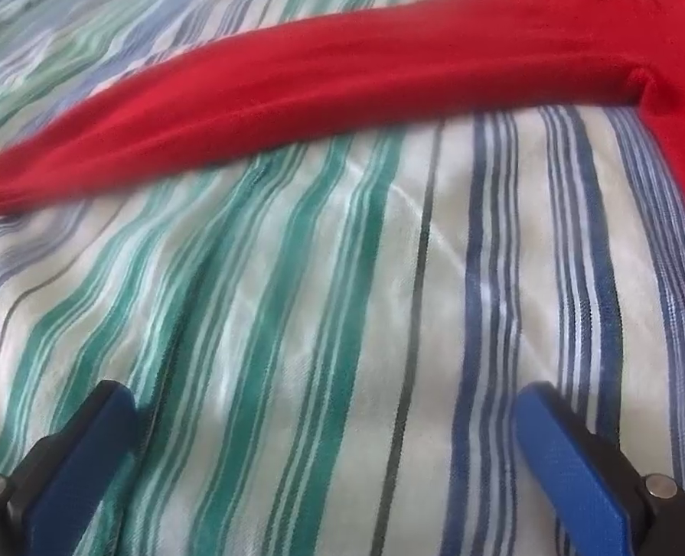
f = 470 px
- How far does the camera sit from pixel x=188, y=44? Answer in inches.
= 10
- How far does the camera sit from pixel x=629, y=173? Answer in inches.
= 6
- How far does the camera sit from pixel x=421, y=430? Answer in inches.
= 4
